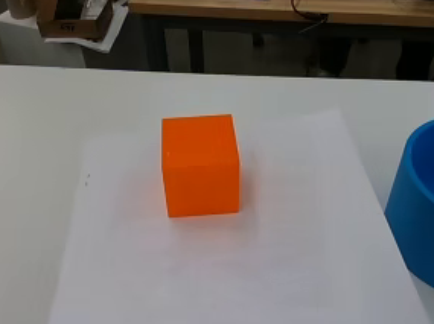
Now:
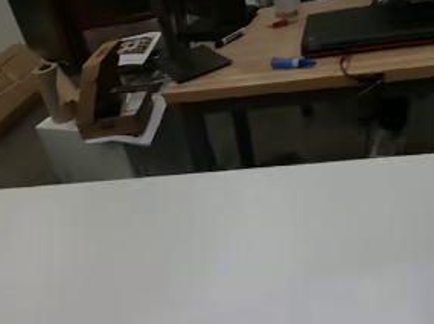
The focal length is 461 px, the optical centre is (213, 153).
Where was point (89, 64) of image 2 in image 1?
out of view
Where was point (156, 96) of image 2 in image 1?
[116, 5]
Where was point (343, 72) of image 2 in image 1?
[293, 8]
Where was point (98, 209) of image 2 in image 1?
[73, 92]
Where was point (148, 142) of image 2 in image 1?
[107, 49]
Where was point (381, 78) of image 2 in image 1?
[324, 18]
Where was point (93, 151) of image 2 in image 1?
[50, 51]
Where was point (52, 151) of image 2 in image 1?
[7, 45]
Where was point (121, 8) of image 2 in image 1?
out of view
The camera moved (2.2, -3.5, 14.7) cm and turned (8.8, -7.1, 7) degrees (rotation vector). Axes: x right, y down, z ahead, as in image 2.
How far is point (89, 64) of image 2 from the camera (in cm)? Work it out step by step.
Match in image 1: out of view, so can't triangulate
Depth ≈ 138.1 cm
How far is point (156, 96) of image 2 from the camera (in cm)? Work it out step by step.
Match in image 1: (116, 5)
Lens distortion: small
Without the rotation = (116, 5) rotated by (-8.8, 7.1, -7) degrees = (165, 91)
Parallax in x = 165 - 156 = 9 px, too small to triangulate
Depth ≈ 164.8 cm
